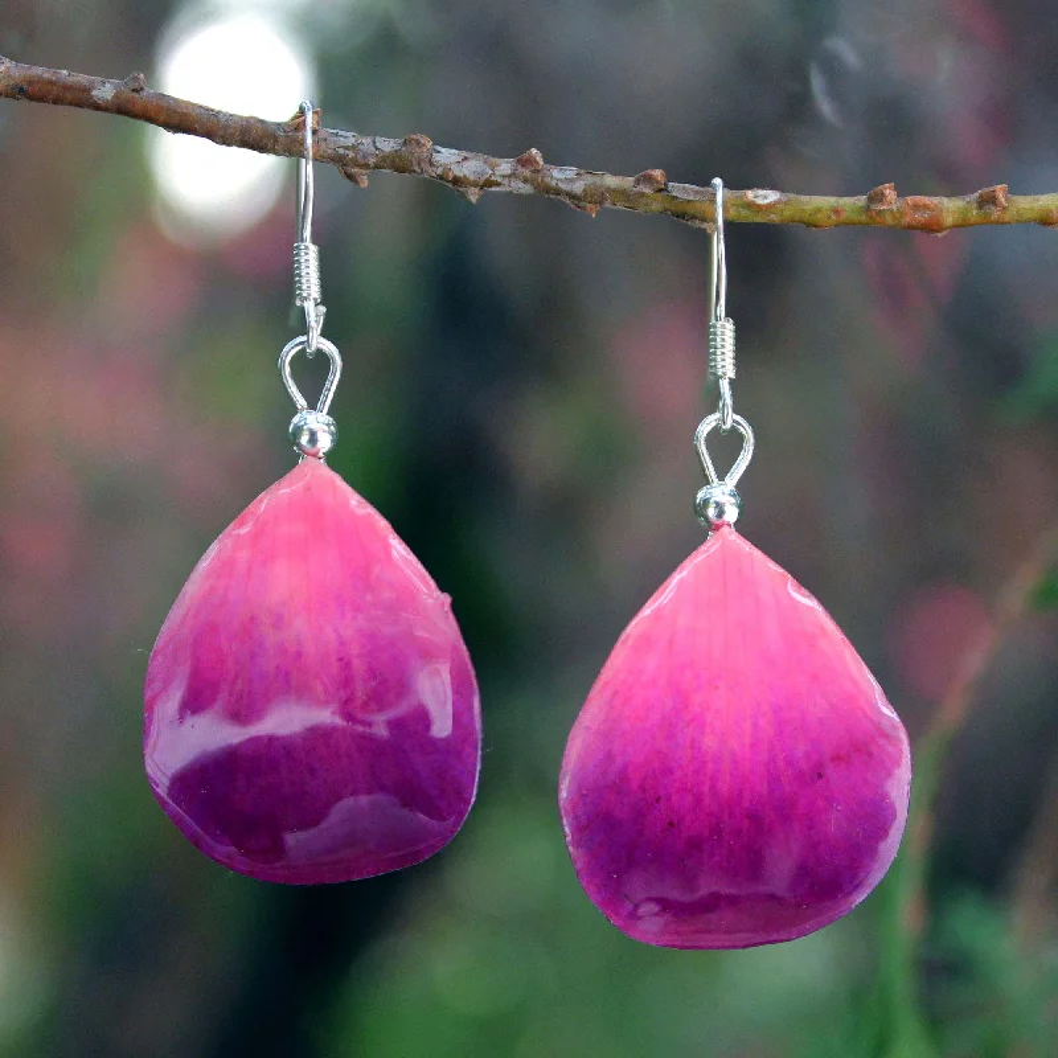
Determine whether the dangle earring near 314,669 is narrower than 1 centimetre.
=> No
Would the resin coated petal near 734,765 go between two walls 1 centimetre apart?
=> No
Find the distance between the resin coated petal near 734,765 and the camera. A rough figure will do. Write numbers in words.
=> Thirteen centimetres
What would the dangle earring near 314,669 measure tip to tip? A rough figure will do. Write numbers in words.
=> Six centimetres
From where this photo was taken, how far away is the dangle earring near 314,669? A rough figure will do. Write numbers in words.
=> Thirteen centimetres
